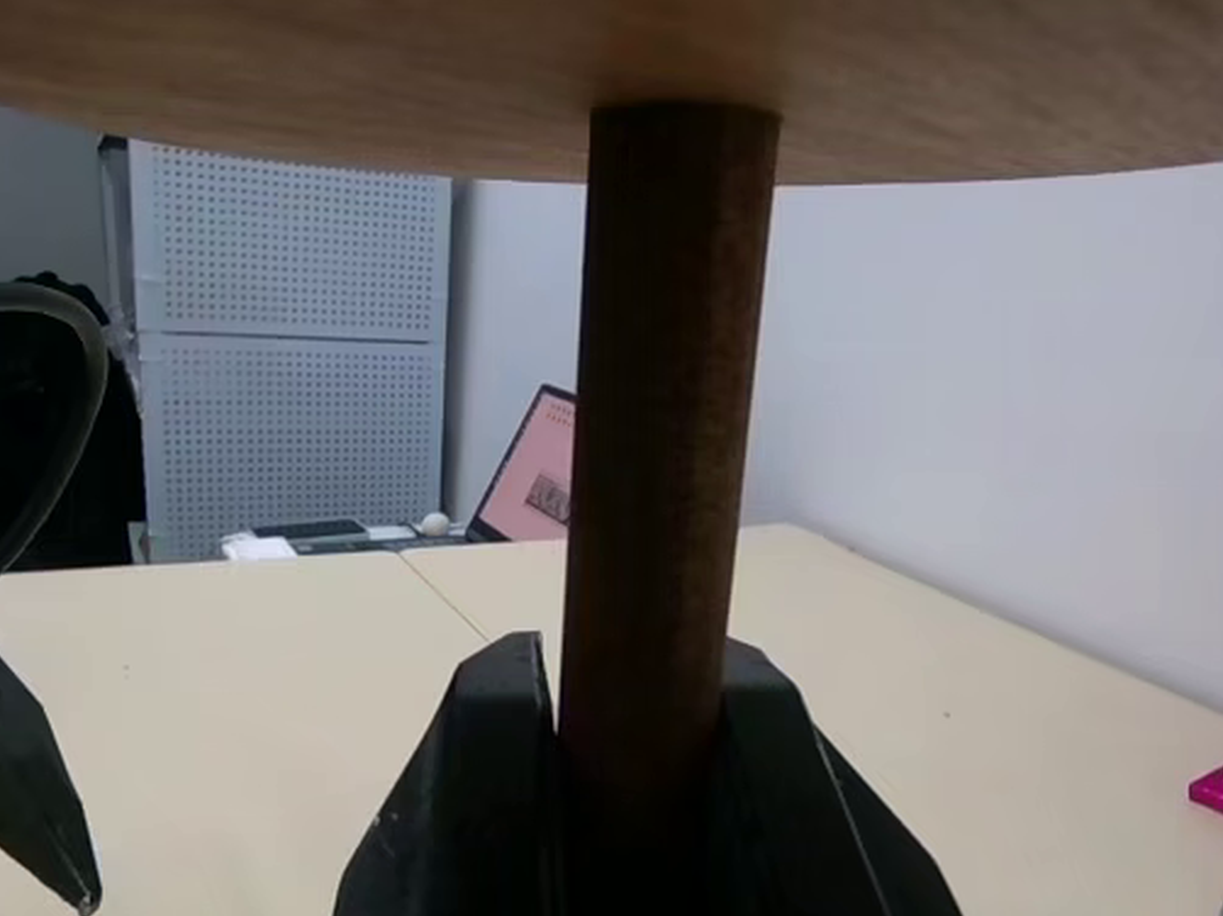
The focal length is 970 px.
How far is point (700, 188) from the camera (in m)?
0.066
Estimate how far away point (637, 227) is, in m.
0.067
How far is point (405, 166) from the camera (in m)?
0.087
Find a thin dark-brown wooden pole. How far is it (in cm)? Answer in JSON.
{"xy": [676, 171], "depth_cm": 6.6}
